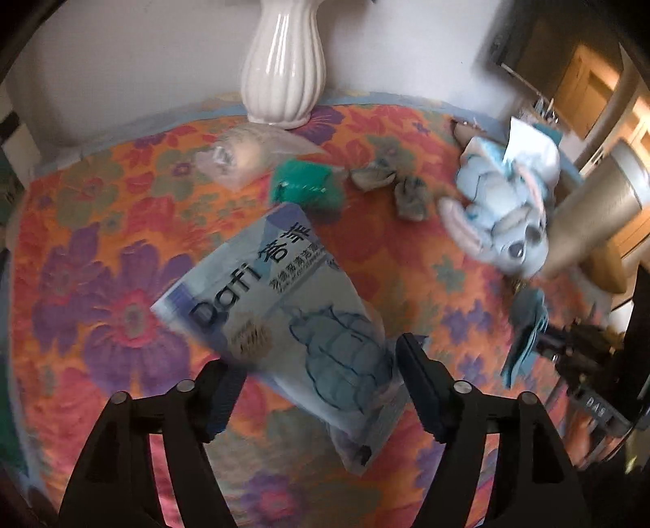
the dafi pouch at (284, 309) depth:
9.4 cm.
depth at the surface at (319, 91):
20.8 cm.
the surface at (137, 155) camera range:
18.6 cm.
the surface at (359, 283)–the dafi pouch at (284, 309) distance:
8.5 cm.
distance from camera to the surface at (124, 362):
11.4 cm.
